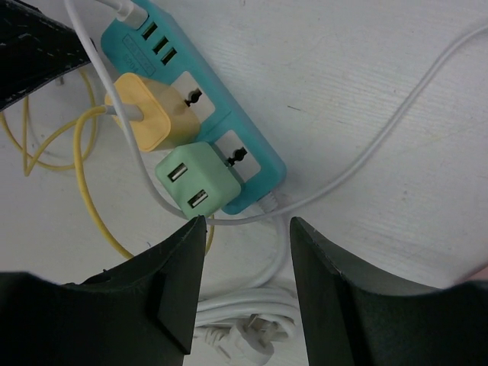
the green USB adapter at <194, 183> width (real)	3.8 centimetres
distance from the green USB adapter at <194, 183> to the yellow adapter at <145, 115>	4.7 centimetres
